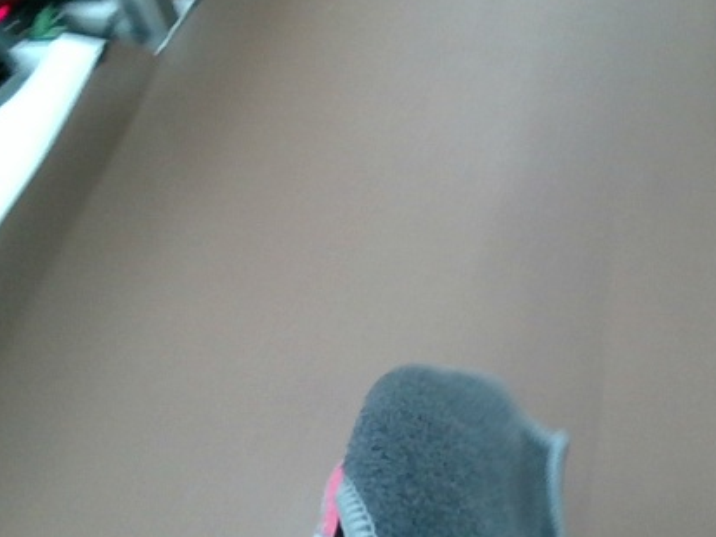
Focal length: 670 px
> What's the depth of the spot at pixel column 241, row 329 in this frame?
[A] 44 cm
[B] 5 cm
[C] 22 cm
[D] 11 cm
[A] 44 cm
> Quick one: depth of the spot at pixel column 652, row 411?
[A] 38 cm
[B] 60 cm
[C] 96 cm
[A] 38 cm
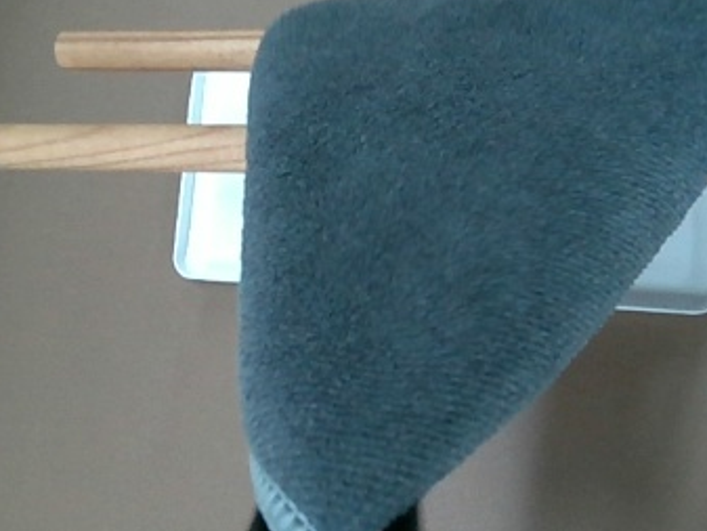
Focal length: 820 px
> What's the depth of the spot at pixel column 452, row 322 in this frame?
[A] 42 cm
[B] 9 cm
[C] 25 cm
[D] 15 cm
[D] 15 cm
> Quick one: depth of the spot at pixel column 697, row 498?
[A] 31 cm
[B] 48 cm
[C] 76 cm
[A] 31 cm
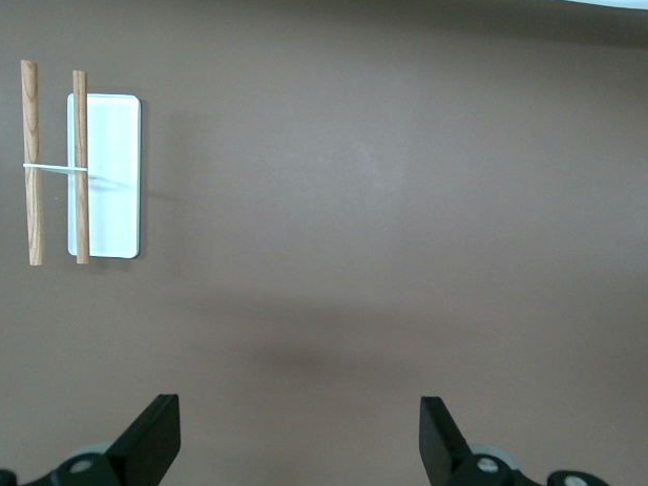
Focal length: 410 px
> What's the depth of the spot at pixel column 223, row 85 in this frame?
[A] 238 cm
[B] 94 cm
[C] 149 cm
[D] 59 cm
[D] 59 cm
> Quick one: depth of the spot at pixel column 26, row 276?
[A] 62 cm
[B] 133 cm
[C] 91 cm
[A] 62 cm
